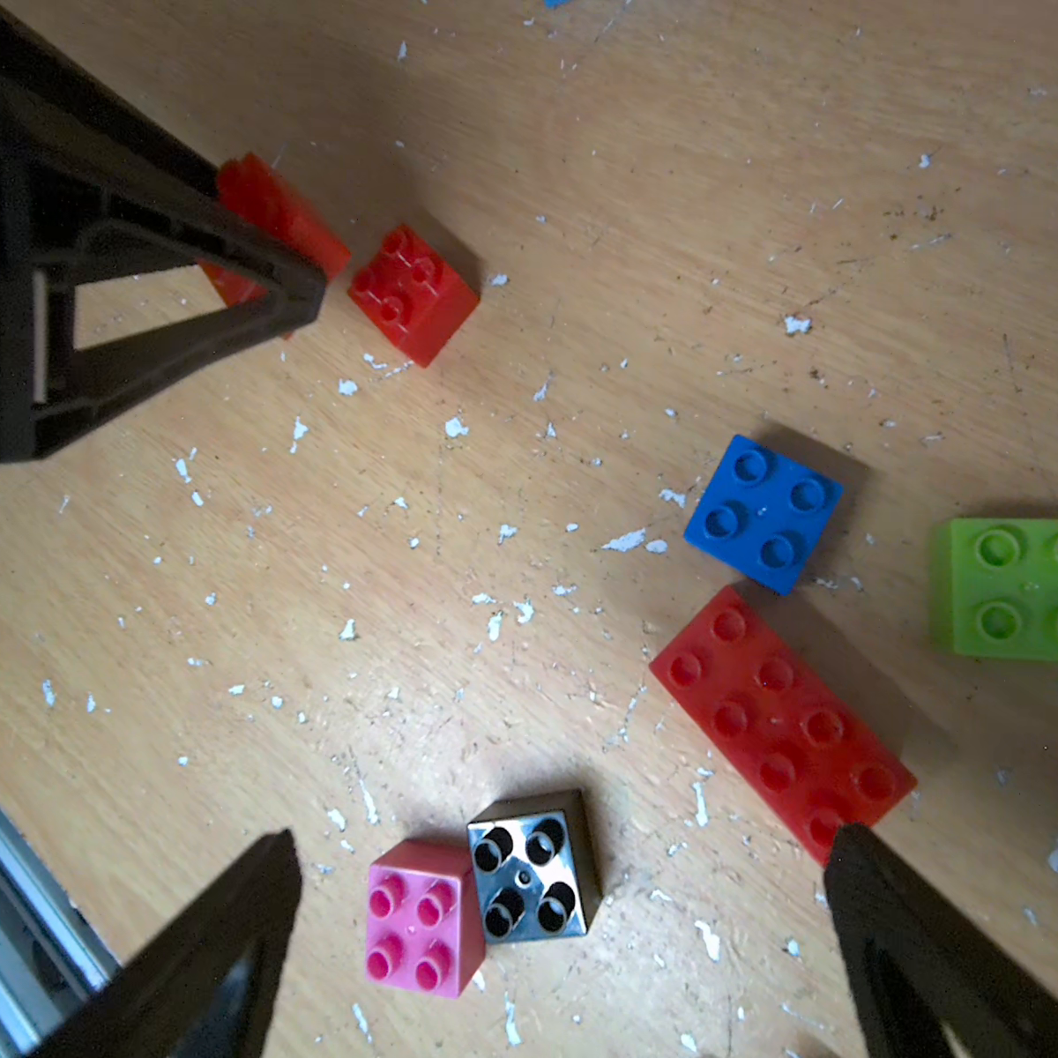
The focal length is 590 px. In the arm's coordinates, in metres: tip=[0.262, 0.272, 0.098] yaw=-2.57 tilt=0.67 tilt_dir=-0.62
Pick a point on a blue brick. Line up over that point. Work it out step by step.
Blue brick: pixel (769, 501)
Going straight down, the gripper lands at: (632, 749)
Gap right in the picture ≈ 0.041 m
Gap up in the picture ≈ 0.066 m
Picture right, in the arm's axes = (cos(yaw), sin(yaw)) = (cos(-2.57), sin(-2.57)) = (-0.841, -0.541)
Picture up, in the arm's axes = (-sin(yaw), cos(yaw)) = (0.541, -0.841)
Move = gap right * picture right + gap up * picture up = 0.041 * (-0.841, -0.541) + 0.066 * (0.541, -0.841) = (0.001, -0.078) m
Target = tip + move = (0.262, 0.272) + (0.001, -0.078) = (0.263, 0.194) m
Distance to move = sqrt(0.001^2 + (-0.078)^2) = 0.078 m
Lined up to begin with (within 0.02 m)? 0.078 >= 0.02, so no
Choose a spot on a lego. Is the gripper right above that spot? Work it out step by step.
Lego: pixel (786, 733)
Going straight down, the gripper lands at: (632, 749)
Gap right in the picture ≈ 0.043 m
Gap up in the picture ≈ 0.009 m
Picture right, in the arm's axes = (cos(yaw), sin(yaw)) = (cos(-2.57), sin(-2.57)) = (-0.841, -0.541)
Picture up, in the arm's axes = (-sin(yaw), cos(yaw)) = (0.541, -0.841)
Move = gap right * picture right + gap up * picture up = 0.043 * (-0.841, -0.541) + 0.009 * (0.541, -0.841) = (-0.031, -0.031) m
Target = tip + move = (0.262, 0.272) + (-0.031, -0.031) = (0.231, 0.241) m
Distance to move = sqrt((-0.031)^2 + (-0.031)^2) = 0.044 m
Lined up (within 0.02 m)? 0.044 >= 0.02, so no
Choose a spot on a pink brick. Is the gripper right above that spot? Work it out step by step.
Pink brick: pixel (422, 890)
Going straight down, the gripper lands at: (632, 749)
Gap right in the picture ≈ -0.060 m
Gap up in the picture ≈ -0.039 m
Picture right, in the arm's axes = (cos(yaw), sin(yaw)) = (cos(-2.57), sin(-2.57)) = (-0.841, -0.541)
Picture up, in the arm's axes = (-sin(yaw), cos(yaw)) = (0.541, -0.841)
Move = gap right * picture right + gap up * picture up = -0.060 * (-0.841, -0.541) + (-0.039) * (0.541, -0.841) = (0.029, 0.065) m
Target = tip + move = (0.262, 0.272) + (0.029, 0.065) = (0.291, 0.337) m
Distance to move = sqrt(0.029^2 + 0.065^2) = 0.071 m
Lined up (within 0.02 m)? 0.071 >= 0.02, so no
